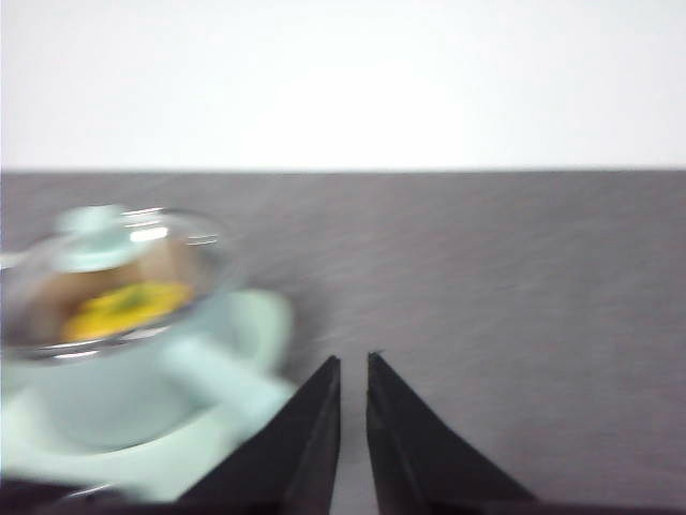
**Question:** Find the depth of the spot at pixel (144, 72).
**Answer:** approximately 29.6 inches

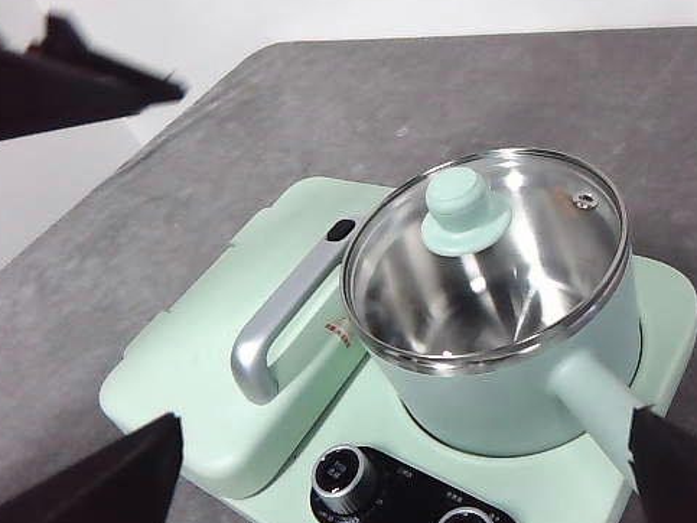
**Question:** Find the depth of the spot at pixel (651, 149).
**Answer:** approximately 21.9 inches

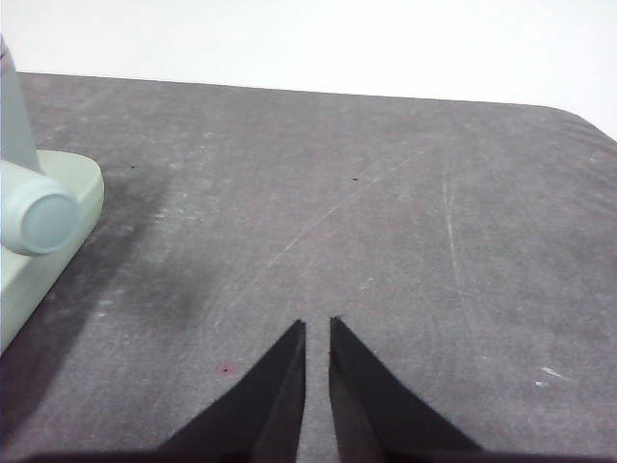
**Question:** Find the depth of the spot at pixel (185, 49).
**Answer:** approximately 25.9 inches

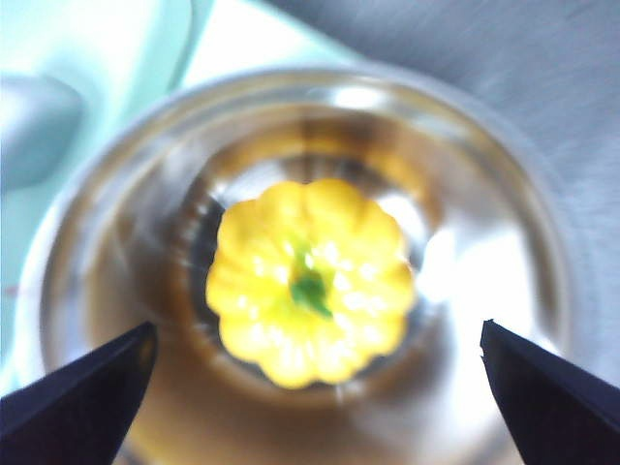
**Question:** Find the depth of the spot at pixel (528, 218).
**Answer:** approximately 5.0 inches

